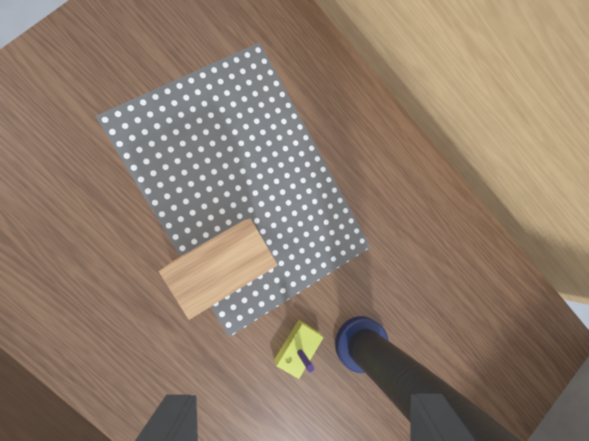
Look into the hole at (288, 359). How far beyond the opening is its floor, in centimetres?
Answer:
0.5
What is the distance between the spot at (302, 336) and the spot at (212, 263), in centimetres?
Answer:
20.8
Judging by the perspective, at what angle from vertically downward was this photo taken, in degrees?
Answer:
13
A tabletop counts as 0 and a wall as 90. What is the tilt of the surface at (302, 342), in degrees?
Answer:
0
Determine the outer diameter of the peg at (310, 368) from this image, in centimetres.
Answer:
1.1
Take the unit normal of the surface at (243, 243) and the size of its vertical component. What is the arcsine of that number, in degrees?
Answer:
90
